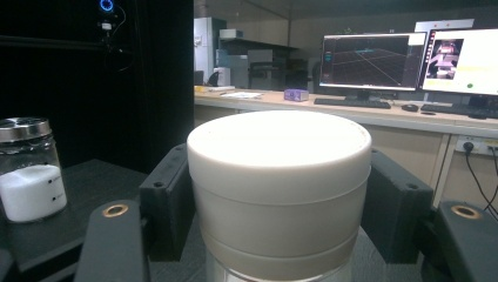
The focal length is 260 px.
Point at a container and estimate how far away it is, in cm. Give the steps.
Position in the image: (278, 146)
Edge pixels: (194, 196), (364, 196)
Size in the image = 364 - 194 = 170 px
Physical size ≈ 4.9 cm
Distance from the camera = focal length · physical size / size in the image = 260 · 4.9 / 170 = 7.5 cm
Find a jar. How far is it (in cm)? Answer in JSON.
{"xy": [28, 170], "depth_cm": 25.5}
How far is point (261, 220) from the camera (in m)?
0.064
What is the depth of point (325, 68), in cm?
179.2
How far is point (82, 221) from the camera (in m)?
0.268
